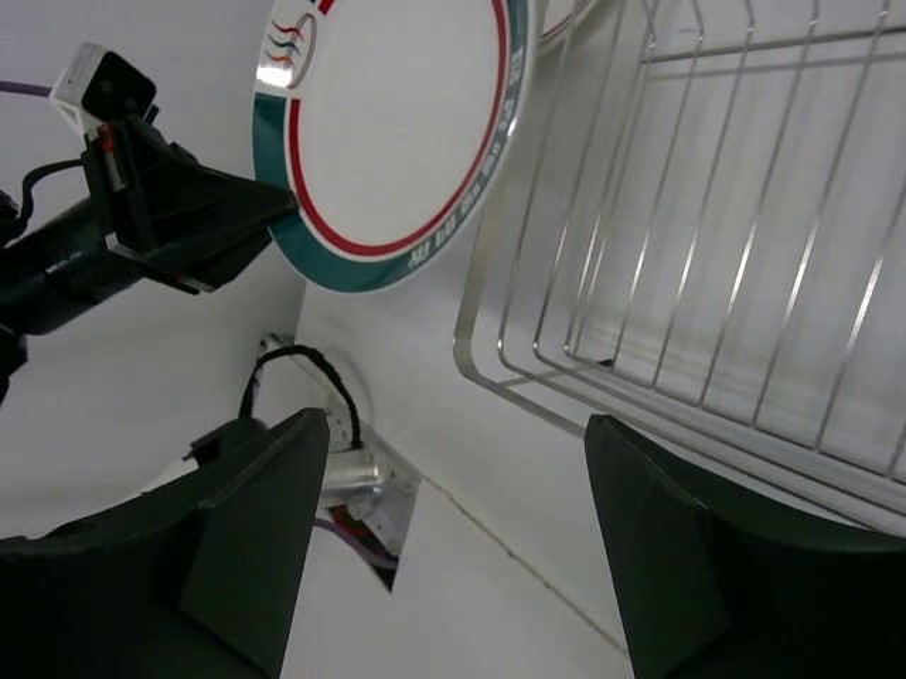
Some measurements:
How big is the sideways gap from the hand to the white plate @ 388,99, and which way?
left: 3.3 centimetres

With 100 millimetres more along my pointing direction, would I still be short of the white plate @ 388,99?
yes

